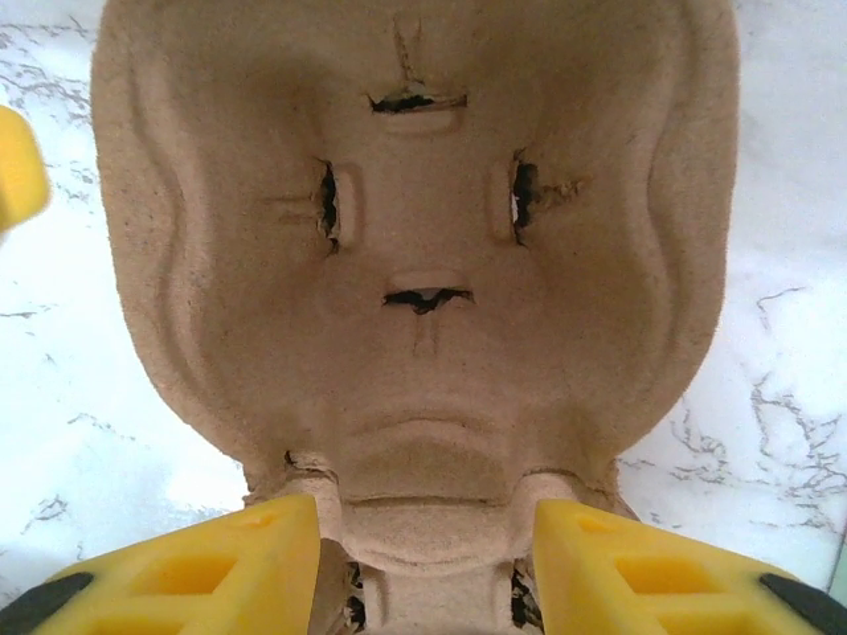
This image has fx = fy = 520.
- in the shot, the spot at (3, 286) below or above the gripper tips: above
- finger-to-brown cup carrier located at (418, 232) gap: 68 mm
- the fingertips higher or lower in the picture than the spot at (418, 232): lower
